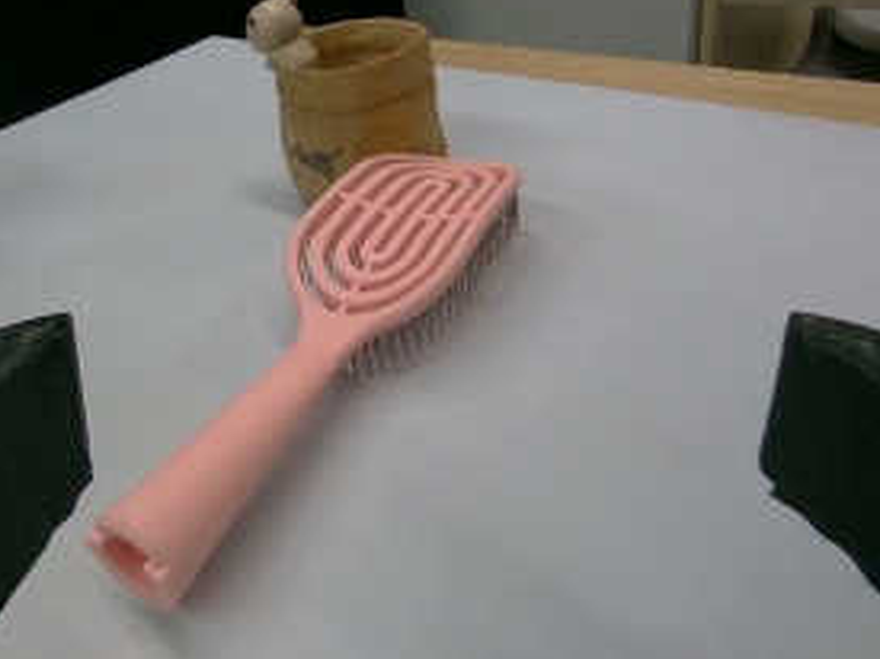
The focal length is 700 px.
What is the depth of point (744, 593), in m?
0.163
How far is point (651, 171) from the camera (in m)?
0.328
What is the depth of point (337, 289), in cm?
24.8
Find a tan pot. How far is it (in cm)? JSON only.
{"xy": [360, 100], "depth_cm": 30.4}
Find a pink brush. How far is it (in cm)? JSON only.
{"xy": [404, 228], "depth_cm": 26.4}
